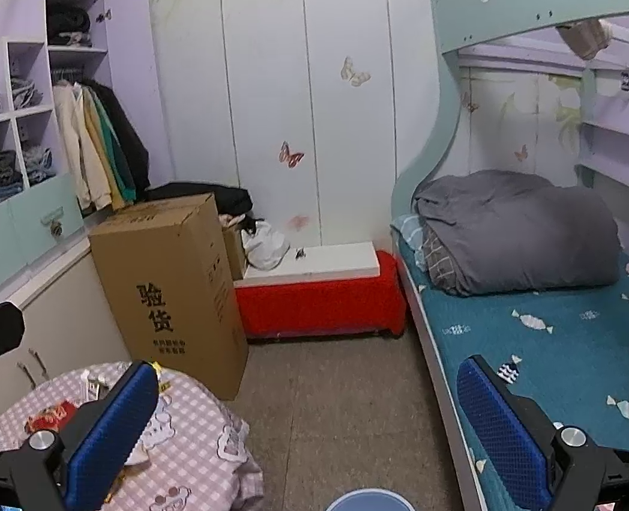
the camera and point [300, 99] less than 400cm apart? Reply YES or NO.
YES
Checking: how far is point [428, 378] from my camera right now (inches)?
around 59.9in
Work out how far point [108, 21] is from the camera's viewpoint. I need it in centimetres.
around 139.4cm
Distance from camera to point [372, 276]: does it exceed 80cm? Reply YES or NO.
YES
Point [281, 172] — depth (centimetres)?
around 184.2cm
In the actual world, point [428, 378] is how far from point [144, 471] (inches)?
around 52.2in
